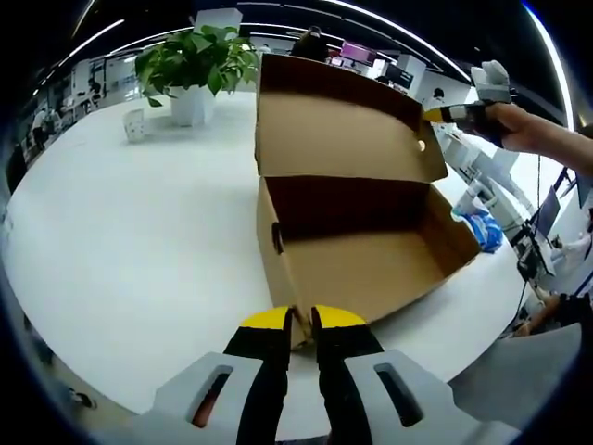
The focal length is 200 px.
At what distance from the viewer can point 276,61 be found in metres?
0.188

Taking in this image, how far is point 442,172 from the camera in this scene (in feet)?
0.918

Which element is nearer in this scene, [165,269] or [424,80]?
[165,269]

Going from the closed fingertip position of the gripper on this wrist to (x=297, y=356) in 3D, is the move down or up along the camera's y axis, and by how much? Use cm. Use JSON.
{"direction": "down", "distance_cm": 8.2}

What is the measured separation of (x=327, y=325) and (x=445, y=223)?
0.293 metres

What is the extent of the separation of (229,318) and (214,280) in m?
0.046

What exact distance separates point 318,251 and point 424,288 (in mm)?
165

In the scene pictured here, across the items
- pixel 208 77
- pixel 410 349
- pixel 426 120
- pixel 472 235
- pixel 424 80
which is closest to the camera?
pixel 410 349

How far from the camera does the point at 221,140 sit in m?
0.411

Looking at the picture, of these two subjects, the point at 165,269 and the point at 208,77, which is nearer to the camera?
the point at 165,269

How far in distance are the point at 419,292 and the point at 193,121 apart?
63.6 cm

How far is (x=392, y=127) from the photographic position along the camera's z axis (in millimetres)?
276

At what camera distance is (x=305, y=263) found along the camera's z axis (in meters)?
0.219

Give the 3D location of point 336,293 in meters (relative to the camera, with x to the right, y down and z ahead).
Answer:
(0.036, 0.079, 0.201)

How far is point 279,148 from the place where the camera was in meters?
0.206

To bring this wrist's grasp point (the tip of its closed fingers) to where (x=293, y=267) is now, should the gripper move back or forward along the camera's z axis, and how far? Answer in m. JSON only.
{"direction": "forward", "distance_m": 0.088}

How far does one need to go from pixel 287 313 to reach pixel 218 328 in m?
0.110

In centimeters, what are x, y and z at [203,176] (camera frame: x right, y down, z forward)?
(-17.7, -7.8, 30.7)

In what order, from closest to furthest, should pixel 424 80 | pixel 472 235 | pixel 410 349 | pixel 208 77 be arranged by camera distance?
pixel 410 349 < pixel 472 235 < pixel 208 77 < pixel 424 80

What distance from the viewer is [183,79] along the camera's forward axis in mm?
301

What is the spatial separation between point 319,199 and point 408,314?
191 mm

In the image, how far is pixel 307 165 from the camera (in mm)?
214

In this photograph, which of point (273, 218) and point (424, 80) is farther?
point (424, 80)

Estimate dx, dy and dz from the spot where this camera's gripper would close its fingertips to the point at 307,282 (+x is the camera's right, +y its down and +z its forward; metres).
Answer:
(0.006, 0.016, 0.080)

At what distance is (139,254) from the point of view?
0.182 meters

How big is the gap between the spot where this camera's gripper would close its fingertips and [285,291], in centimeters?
1.4

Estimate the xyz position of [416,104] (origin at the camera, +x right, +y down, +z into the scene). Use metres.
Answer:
(0.205, -0.211, 0.266)
